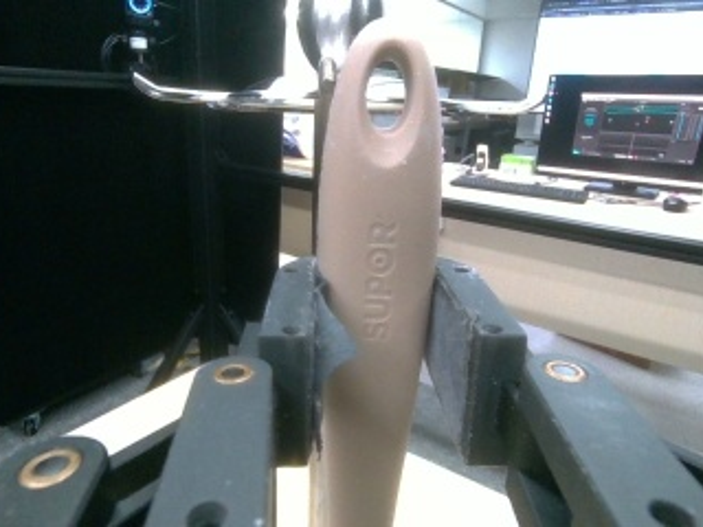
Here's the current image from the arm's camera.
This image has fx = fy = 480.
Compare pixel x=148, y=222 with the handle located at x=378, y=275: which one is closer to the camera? the handle located at x=378, y=275
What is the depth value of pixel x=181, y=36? 124.1 cm
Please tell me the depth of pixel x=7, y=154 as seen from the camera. 104.3 cm
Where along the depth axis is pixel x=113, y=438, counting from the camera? 54.8 cm
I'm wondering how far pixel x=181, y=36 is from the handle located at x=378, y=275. 137.6 cm
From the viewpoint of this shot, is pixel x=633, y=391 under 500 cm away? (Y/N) Y
